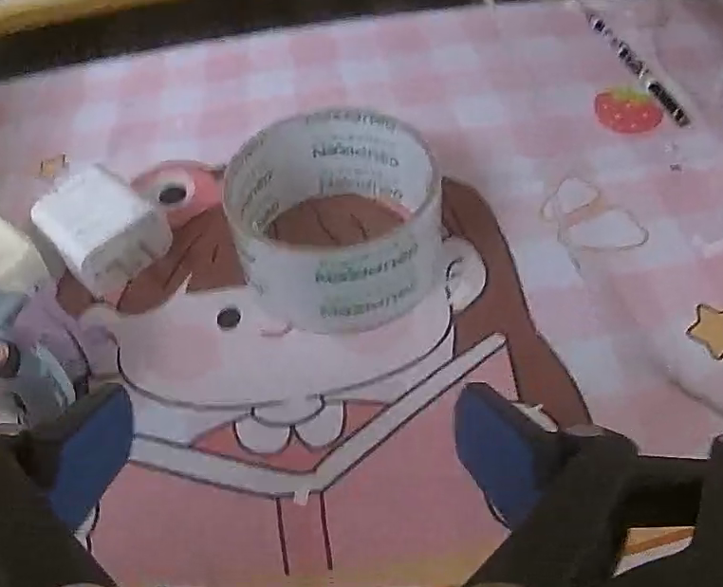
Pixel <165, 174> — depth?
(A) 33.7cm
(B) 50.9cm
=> A
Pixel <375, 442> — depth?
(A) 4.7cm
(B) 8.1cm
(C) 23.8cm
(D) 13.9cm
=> C
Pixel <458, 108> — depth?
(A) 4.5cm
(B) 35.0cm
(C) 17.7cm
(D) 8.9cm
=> B
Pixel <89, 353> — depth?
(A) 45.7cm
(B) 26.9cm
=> B
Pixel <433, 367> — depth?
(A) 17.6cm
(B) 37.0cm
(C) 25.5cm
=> C
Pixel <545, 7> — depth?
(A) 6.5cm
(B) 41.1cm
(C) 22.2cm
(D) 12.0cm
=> B
